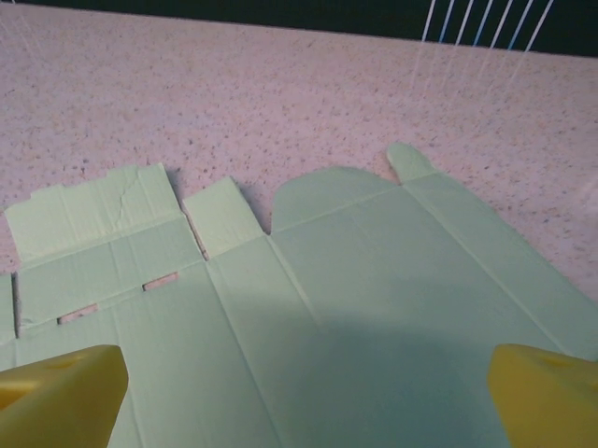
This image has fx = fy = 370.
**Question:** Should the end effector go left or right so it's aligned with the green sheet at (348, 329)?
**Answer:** right

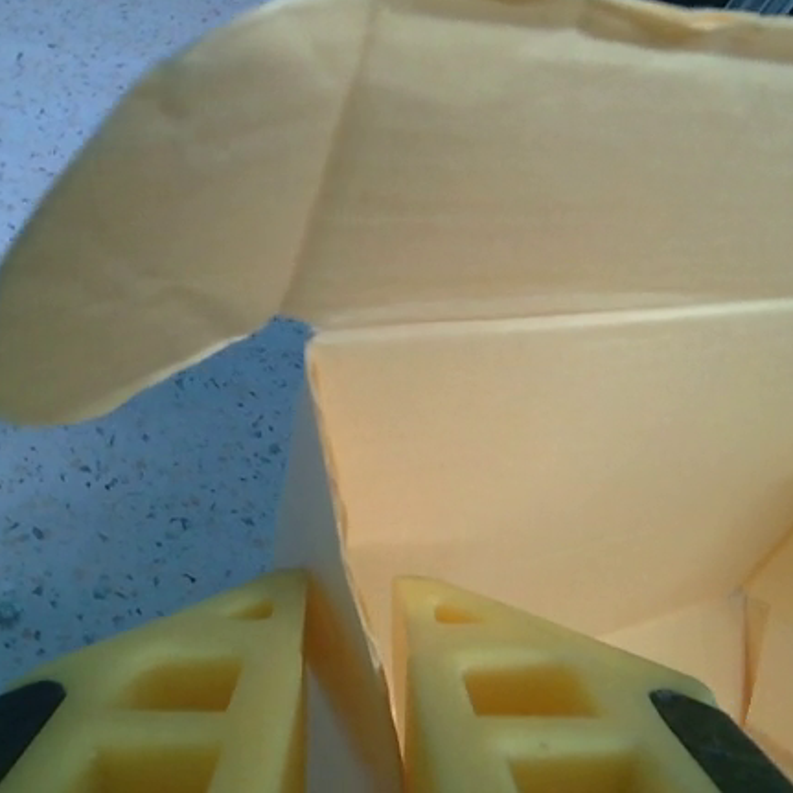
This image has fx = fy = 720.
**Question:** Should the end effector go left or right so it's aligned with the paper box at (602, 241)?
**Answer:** right

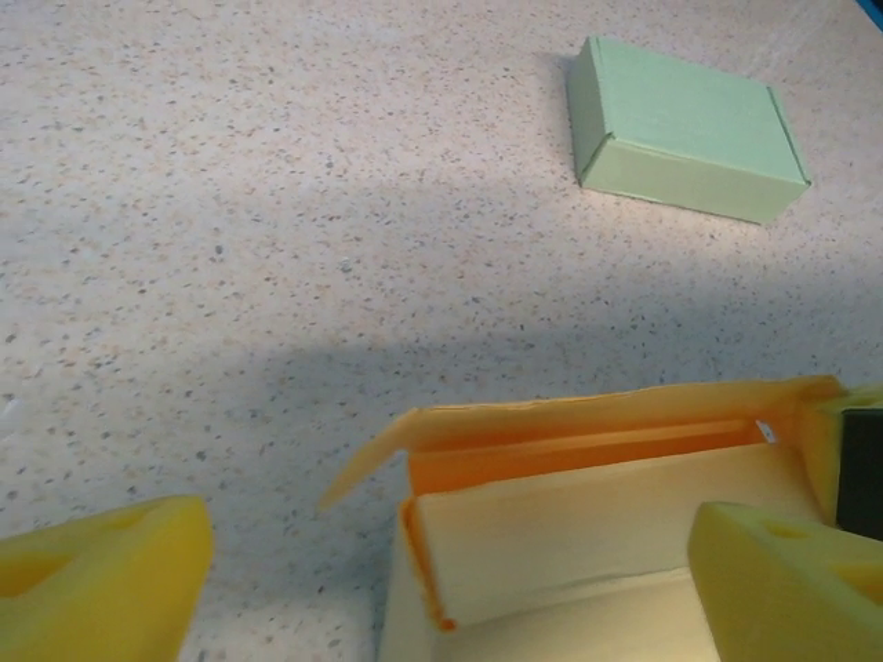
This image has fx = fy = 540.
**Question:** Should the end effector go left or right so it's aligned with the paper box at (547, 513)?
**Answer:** right

